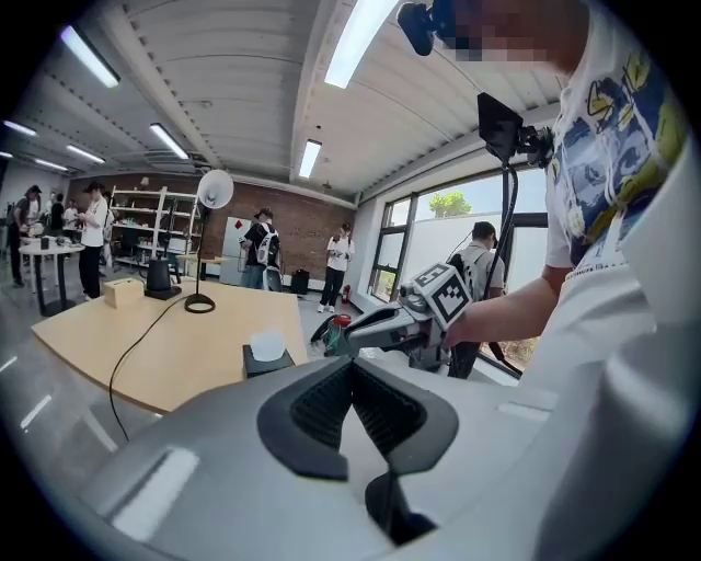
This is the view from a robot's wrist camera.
Ranking the point at (410, 145) and the point at (362, 328) by depth, the farther comes out as the point at (410, 145).
The tissue box at (266, 357) is at a depth of 1.2 ft.
Of the pair the point at (380, 239) and the point at (340, 170), the one farther out is the point at (380, 239).
The z-distance from the camera to the point at (371, 273) is 12.5 ft.
Between the point at (265, 181) and the point at (468, 196), the more distant from the lens is the point at (265, 181).
The Euclidean distance from the point at (468, 196) to the point at (380, 239) measures 6.8 ft.
